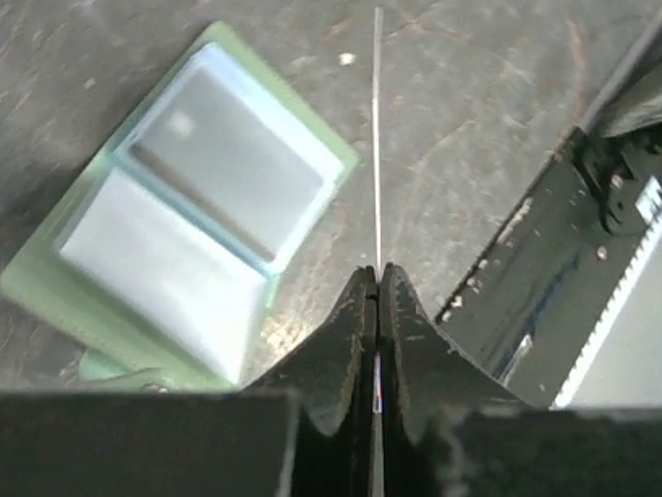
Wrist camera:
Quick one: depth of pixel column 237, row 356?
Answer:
11.2 in
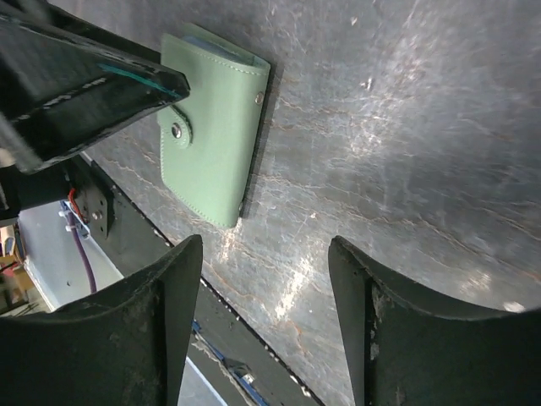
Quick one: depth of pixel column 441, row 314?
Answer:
2.5 in
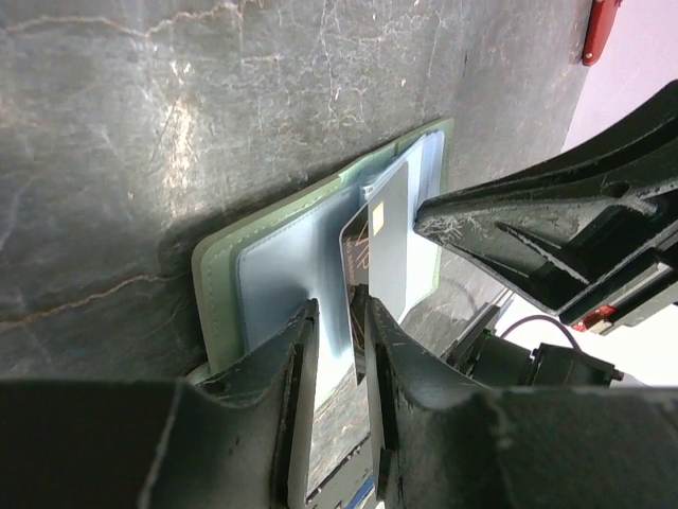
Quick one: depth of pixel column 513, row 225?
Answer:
7.2 in
